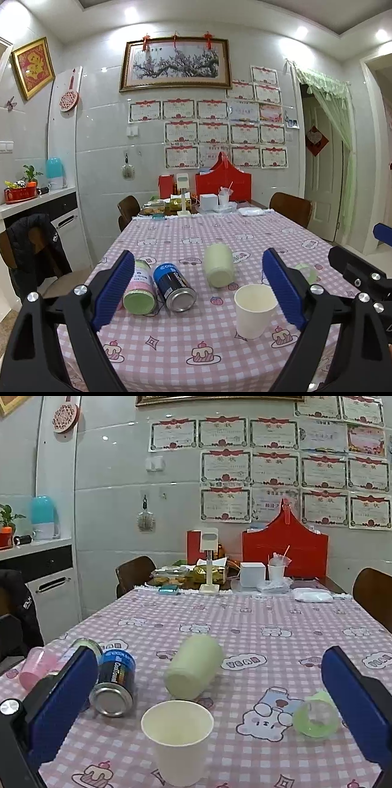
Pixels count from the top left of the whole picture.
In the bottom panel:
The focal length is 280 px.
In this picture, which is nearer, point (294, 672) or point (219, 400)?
point (294, 672)

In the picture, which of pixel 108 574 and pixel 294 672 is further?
pixel 108 574

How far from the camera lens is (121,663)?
42.9 centimetres

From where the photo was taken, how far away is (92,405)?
4.751ft

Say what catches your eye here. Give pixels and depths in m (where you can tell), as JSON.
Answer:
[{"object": "blue can", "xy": [114, 683], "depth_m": 0.372}, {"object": "white paper cup", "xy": [178, 744]}, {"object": "table", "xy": [301, 787], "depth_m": 0.249}, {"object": "pale green cylinder", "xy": [194, 666], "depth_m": 0.421}, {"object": "small green ring", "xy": [317, 714]}]

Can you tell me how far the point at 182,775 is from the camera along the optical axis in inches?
10.11

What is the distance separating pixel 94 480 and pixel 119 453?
231mm

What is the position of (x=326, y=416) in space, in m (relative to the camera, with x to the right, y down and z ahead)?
(0.719, -0.954, 1.202)

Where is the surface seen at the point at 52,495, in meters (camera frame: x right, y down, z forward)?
(-0.969, -0.626, 1.629)

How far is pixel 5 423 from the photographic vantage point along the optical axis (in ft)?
4.026

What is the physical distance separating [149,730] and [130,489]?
1517 mm

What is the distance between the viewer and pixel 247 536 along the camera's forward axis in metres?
1.297

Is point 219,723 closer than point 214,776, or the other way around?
point 214,776

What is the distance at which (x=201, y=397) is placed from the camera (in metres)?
1.306

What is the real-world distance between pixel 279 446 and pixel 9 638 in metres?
1.531

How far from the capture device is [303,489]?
134.8 centimetres

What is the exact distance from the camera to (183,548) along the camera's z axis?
1.570 metres

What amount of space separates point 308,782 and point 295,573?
1120 millimetres
